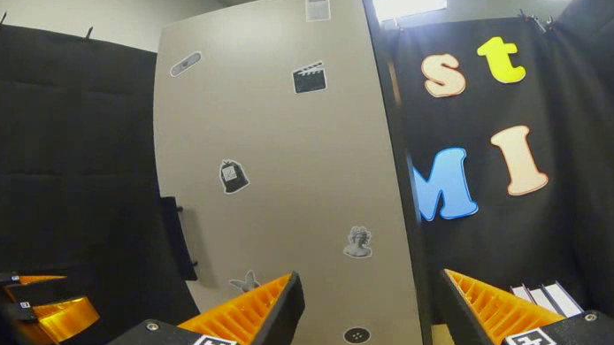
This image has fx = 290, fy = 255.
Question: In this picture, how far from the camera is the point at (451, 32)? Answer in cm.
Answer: 112 cm.

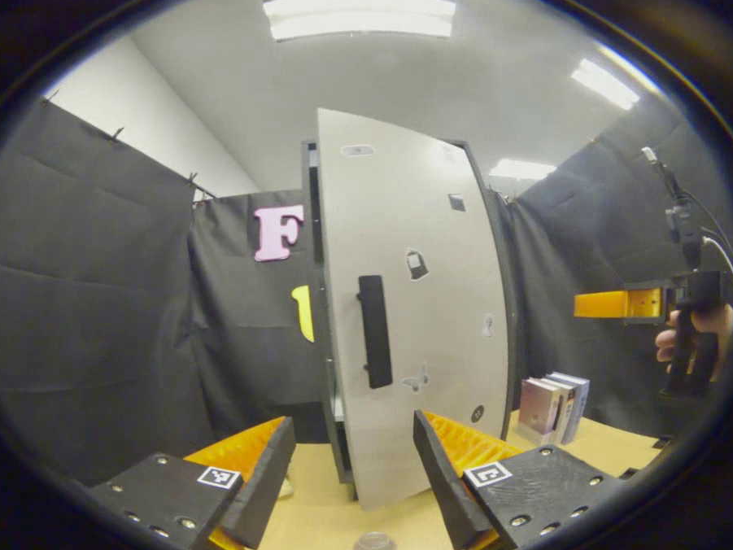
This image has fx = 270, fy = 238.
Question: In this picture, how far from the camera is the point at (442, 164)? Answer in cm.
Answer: 47 cm.

